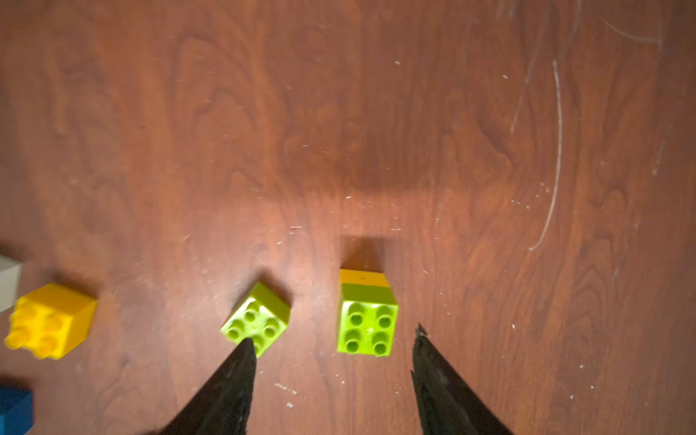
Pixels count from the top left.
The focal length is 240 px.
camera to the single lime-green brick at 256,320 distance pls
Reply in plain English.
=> The range from the camera to the single lime-green brick at 256,320 is 15.1cm.
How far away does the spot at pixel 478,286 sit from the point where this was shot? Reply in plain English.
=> The spot at pixel 478,286 sits 17.8cm from the camera.
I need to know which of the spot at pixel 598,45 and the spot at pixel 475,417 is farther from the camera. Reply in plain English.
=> As for the spot at pixel 598,45 and the spot at pixel 475,417, the farther away is the spot at pixel 598,45.
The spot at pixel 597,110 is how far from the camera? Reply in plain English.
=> Measured from the camera, the spot at pixel 597,110 is 15.5cm away.
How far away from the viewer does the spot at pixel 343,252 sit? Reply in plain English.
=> The camera is separated from the spot at pixel 343,252 by 16.8cm.
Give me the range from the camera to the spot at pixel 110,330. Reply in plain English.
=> The spot at pixel 110,330 is at a depth of 17.3cm.
